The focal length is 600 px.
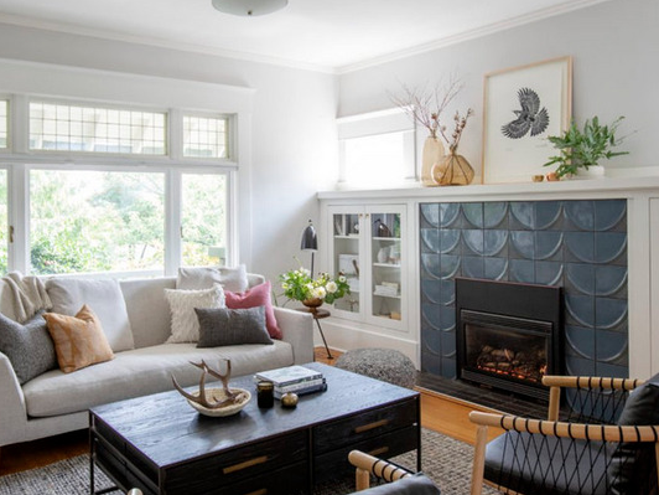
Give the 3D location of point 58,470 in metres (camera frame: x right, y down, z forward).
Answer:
(-1.35, 1.11, 2.92)

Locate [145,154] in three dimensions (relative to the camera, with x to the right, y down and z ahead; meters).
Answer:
(-1.44, -0.73, 4.54)

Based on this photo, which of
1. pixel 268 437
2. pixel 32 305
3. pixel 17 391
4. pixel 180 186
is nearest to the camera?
pixel 268 437

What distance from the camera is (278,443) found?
2391mm

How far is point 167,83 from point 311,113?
4.84 feet

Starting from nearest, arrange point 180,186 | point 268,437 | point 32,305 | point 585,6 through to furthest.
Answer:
point 268,437
point 32,305
point 585,6
point 180,186

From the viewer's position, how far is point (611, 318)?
3698 millimetres

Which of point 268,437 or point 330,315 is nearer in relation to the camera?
point 268,437

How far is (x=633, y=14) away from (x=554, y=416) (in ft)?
8.66

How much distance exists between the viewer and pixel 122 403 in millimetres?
2684

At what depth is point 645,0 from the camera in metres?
3.76

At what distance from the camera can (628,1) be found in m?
3.84

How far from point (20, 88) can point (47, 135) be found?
1.22ft

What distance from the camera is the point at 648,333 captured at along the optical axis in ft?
11.6

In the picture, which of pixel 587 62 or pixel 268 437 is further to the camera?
pixel 587 62

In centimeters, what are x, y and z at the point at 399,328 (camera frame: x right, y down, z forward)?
(54, 64, 487)

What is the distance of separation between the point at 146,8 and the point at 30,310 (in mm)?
2061

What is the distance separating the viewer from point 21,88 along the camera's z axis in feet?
12.6

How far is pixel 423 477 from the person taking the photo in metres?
1.33

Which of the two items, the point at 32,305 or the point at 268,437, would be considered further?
the point at 32,305

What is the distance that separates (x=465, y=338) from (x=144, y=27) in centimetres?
322

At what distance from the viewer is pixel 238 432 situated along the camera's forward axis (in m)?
2.37

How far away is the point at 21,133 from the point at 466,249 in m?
3.22
